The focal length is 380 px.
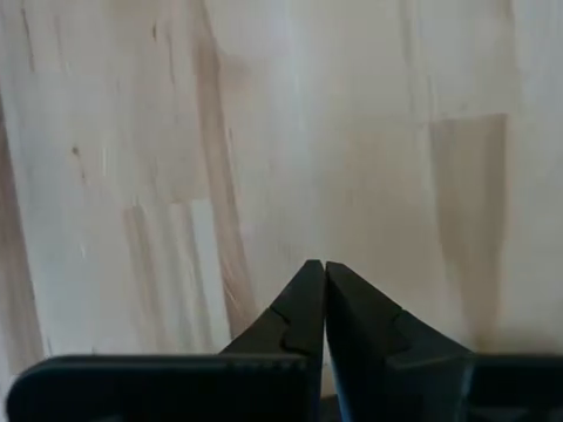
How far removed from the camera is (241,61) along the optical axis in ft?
0.542

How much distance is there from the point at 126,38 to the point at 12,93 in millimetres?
58

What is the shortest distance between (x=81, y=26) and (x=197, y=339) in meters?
0.149

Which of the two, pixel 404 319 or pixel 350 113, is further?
pixel 350 113

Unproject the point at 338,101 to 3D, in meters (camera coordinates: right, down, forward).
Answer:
(0.024, -0.047, 0.162)

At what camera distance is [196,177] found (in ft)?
0.556

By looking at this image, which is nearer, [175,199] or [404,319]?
[404,319]

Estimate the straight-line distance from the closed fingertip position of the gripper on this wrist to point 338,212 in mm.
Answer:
60

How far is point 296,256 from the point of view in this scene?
167 mm

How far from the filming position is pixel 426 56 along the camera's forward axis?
0.158 meters

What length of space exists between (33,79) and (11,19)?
28mm

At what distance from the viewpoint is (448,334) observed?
0.532 ft

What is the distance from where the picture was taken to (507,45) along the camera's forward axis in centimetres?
15.5

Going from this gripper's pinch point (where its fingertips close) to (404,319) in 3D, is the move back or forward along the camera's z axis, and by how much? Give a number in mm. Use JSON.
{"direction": "back", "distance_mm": 39}

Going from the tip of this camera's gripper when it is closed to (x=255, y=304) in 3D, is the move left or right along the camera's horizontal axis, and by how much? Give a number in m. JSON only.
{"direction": "left", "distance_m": 0.026}

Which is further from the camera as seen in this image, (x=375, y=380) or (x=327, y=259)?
(x=327, y=259)

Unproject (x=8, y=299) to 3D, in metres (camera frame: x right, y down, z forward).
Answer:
(-0.128, 0.042, 0.181)

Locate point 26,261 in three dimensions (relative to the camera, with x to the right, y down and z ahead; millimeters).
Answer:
(-118, 24, 179)

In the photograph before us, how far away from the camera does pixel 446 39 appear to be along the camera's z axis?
0.157 m

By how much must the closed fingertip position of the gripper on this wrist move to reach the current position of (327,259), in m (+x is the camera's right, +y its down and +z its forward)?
(0.006, 0.001, 0.057)

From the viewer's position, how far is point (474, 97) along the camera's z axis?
0.157 m

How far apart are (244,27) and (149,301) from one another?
0.423 feet

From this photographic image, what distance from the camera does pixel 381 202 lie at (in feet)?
0.533

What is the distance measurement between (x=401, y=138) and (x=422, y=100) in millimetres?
18

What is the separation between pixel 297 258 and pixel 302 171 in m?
0.038
